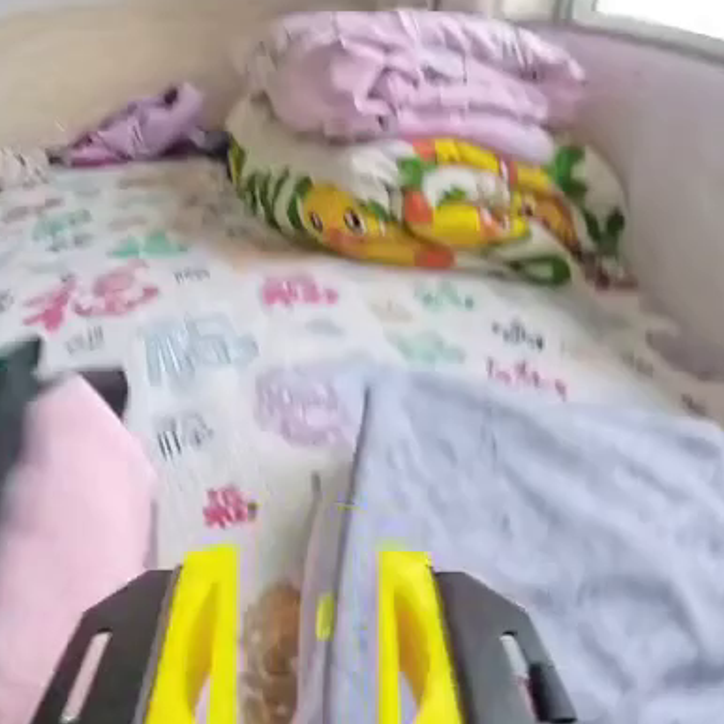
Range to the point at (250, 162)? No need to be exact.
163cm
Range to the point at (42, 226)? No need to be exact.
146cm
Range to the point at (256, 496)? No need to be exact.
57cm
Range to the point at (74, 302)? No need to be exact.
99cm
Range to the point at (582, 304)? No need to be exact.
123cm
